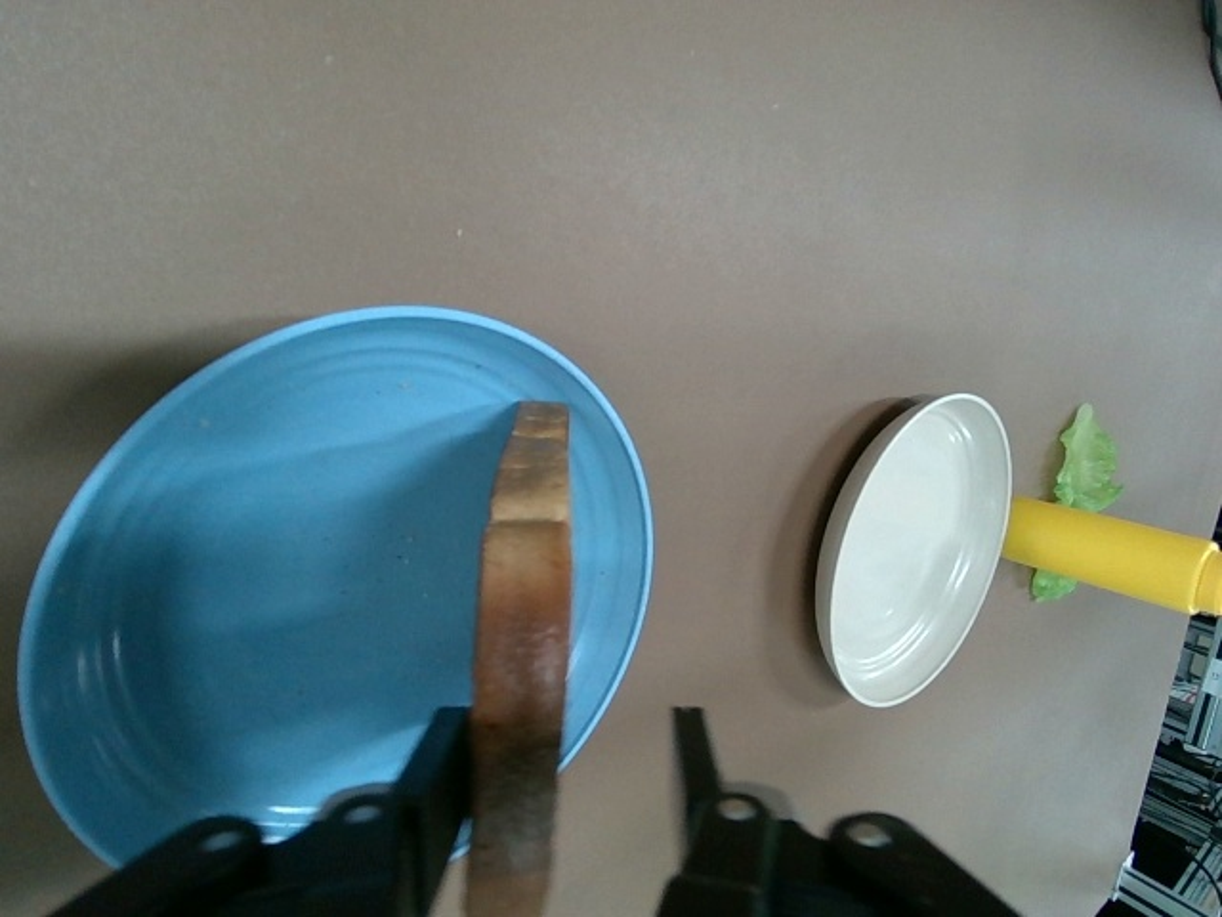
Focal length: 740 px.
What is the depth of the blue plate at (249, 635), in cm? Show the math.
Physical size ≈ 19.5 cm
Edges: (19, 651), (643, 488)
Size in pixels = √((643 - 19)² + (651 - 488)²) = 645 px
Depth = focal length × physical size / size in pixels = 740 × 19.5 / 645 = 22.4 cm
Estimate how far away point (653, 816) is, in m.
0.38
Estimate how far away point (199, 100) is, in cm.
19.2
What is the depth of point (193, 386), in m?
0.18
